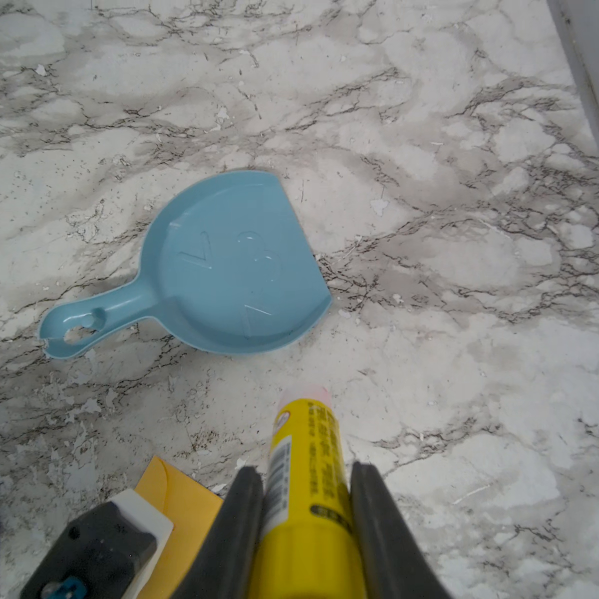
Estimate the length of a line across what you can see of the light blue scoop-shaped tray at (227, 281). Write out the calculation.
Real size ≈ 20.7 cm
Edge pixels: (45, 350), (304, 236)
Apparent size = √((304 - 45)² + (350 - 236)²) = 283 px
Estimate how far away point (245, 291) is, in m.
0.276
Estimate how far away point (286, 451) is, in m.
0.090
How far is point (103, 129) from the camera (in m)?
0.308
